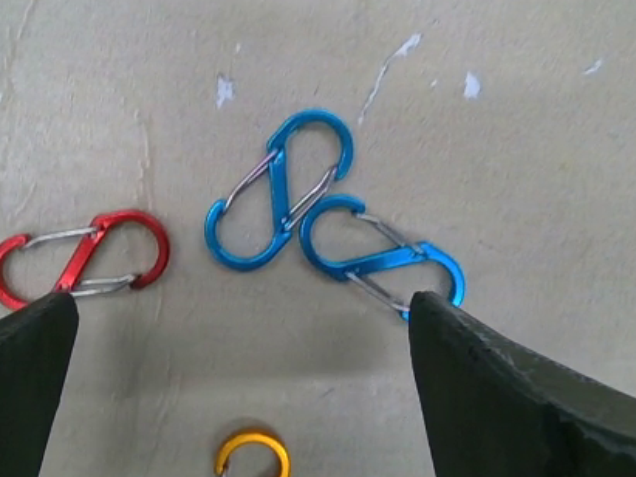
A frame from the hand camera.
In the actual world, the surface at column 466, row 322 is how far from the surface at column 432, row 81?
8.0 centimetres
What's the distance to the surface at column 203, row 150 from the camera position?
16.8 centimetres
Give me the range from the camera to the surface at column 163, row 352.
17.4 centimetres
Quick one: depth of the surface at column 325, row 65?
16.9 centimetres
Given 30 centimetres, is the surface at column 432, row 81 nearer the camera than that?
Yes
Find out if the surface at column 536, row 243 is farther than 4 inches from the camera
Yes
